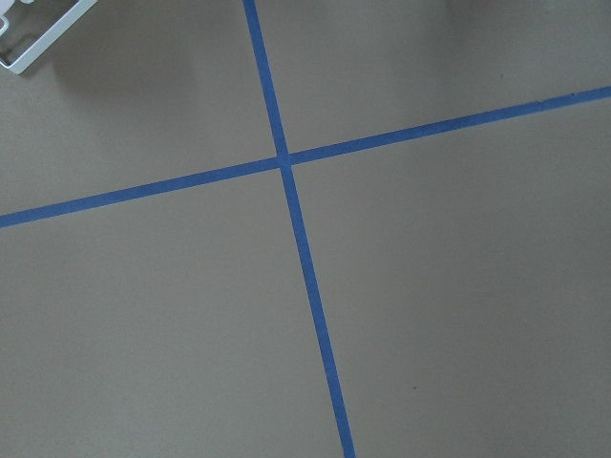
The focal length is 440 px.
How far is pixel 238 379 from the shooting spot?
37.9 centimetres

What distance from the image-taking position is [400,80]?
38.4 centimetres

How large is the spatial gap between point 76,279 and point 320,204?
0.215 meters

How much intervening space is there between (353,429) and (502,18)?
382mm

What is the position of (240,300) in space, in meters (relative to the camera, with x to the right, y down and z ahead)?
(-0.056, 0.059, 0.378)

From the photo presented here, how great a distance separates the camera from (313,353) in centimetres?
38.1

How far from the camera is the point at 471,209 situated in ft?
1.269

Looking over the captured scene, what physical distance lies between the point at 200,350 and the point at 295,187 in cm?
16.1

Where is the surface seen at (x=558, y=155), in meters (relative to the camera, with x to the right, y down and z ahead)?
(0.222, -0.067, 0.390)

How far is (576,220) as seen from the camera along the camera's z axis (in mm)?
391

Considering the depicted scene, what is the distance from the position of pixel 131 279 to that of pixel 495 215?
31.9cm

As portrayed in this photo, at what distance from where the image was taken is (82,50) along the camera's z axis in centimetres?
37.1

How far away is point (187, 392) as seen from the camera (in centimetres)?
37.7

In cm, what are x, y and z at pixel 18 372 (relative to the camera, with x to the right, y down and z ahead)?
(-24.1, 11.9, 37.0)

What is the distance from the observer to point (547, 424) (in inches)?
15.38

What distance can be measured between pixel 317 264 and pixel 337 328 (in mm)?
58

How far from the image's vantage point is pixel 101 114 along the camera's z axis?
14.65 inches

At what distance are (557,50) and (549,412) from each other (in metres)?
0.321
